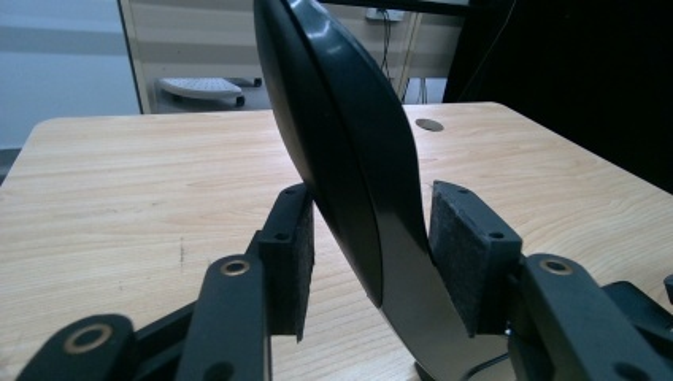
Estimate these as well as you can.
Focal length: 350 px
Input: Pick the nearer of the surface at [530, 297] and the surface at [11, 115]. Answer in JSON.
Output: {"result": "surface at [530, 297]"}
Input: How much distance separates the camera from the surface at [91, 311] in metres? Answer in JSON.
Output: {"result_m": 0.236}
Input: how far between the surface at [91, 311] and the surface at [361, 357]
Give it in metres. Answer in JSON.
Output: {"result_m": 0.189}
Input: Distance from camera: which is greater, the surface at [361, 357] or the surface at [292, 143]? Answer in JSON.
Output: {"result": "surface at [361, 357]"}
